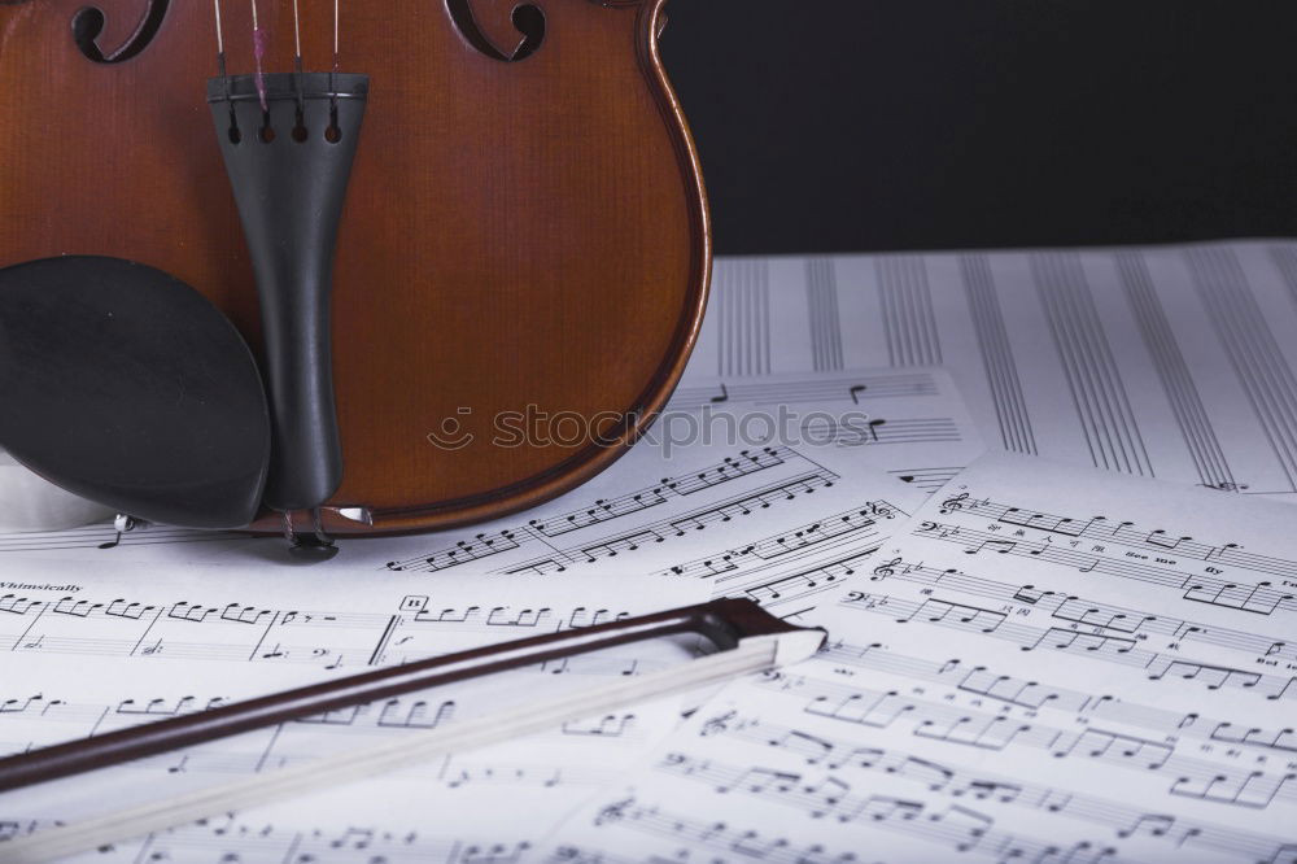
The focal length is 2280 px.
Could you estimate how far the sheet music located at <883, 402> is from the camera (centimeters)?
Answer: roughly 62.7 centimeters
